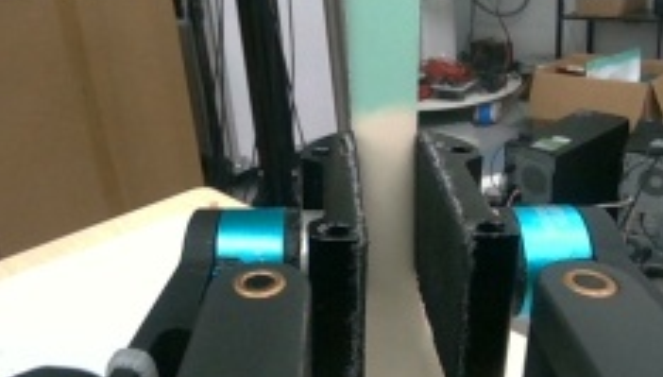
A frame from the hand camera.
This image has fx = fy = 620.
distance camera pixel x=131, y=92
Approximately 79.2in
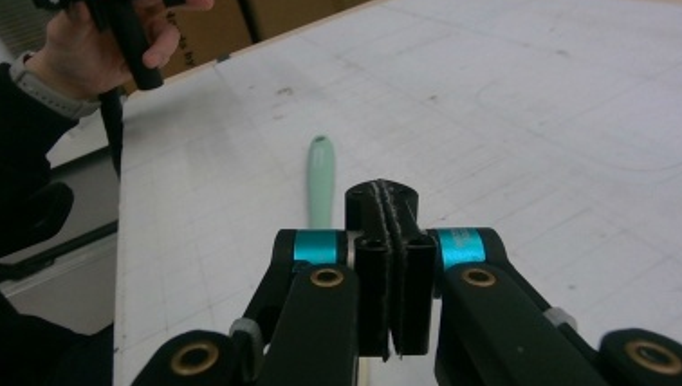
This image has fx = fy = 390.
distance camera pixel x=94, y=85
Approximately 13.3in
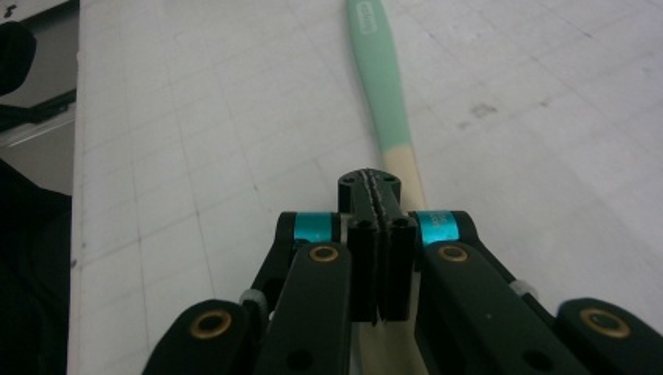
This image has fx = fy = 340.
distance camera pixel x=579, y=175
Approximately 4.0in
